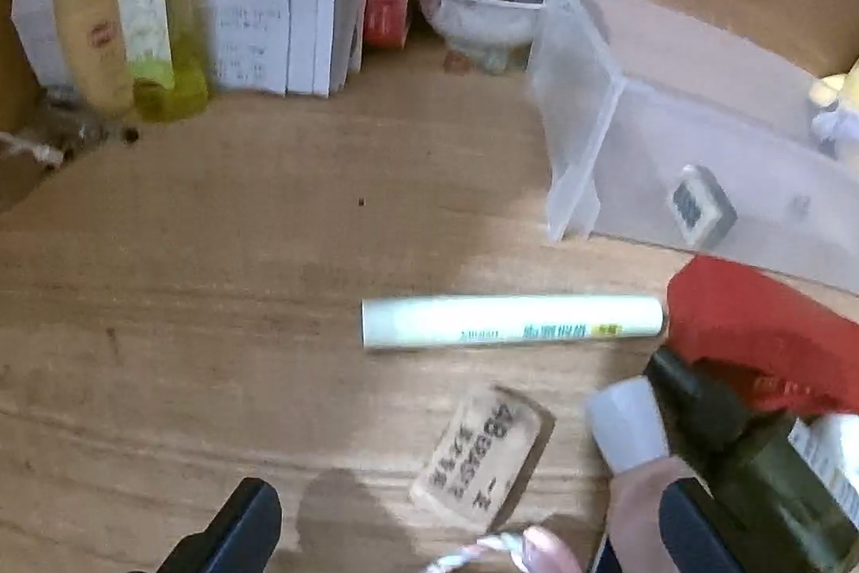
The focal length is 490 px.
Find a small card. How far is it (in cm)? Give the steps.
Location: (468, 478)
Endpoints: (441, 436), (516, 478)
Span in the image = sqrt((516 - 441)**2 + (478 - 436)**2) = 86 px
Physical span ~ 2.4 cm
Distance = focal length * physical span / span in the image = 490 * 2.4 / 86 = 13.7 cm
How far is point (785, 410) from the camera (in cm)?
12.6
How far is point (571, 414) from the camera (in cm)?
15.6
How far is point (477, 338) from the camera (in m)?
0.156
